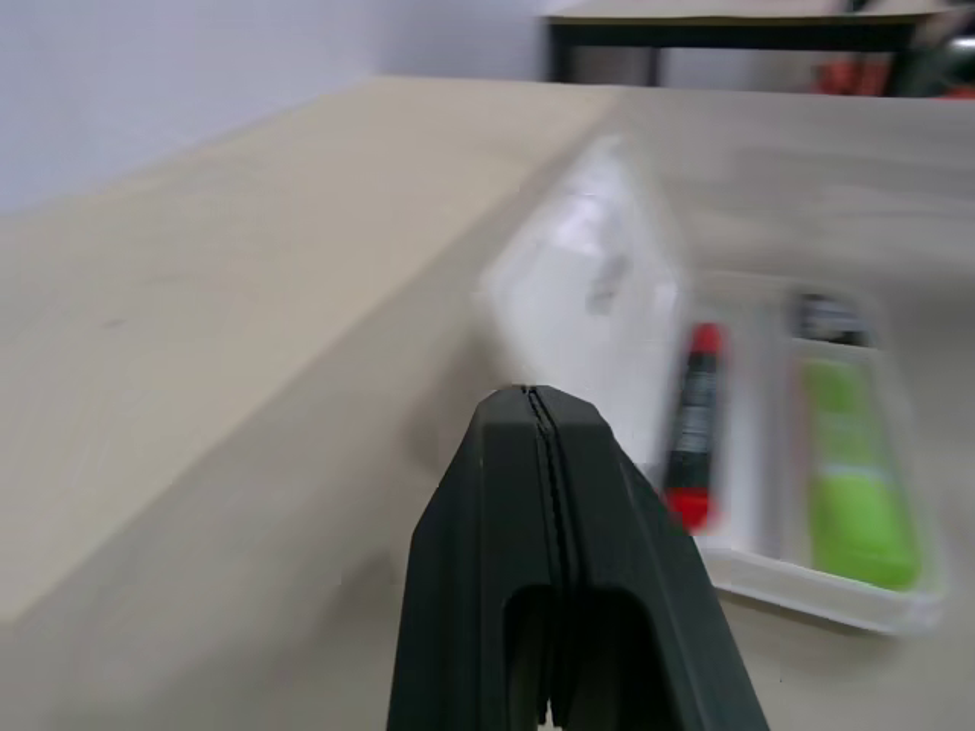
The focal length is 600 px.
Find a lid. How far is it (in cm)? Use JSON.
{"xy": [584, 296], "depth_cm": 20.4}
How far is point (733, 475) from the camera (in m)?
0.209
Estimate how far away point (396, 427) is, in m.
0.240
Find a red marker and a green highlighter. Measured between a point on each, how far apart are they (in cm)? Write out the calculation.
Red marker: pixel (692, 442), depth ≈ 20.9 cm
Green highlighter: pixel (861, 532), depth ≈ 17.5 cm
Offset in the image plane ≈ 4.5 cm
Depth offset = 20.9 − 17.5 = 3.4 cm
Total distance = √(offset in the image plane² + depth offset²) = √(4.5² + 3.4²) = 5.6 cm
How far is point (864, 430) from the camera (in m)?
0.212
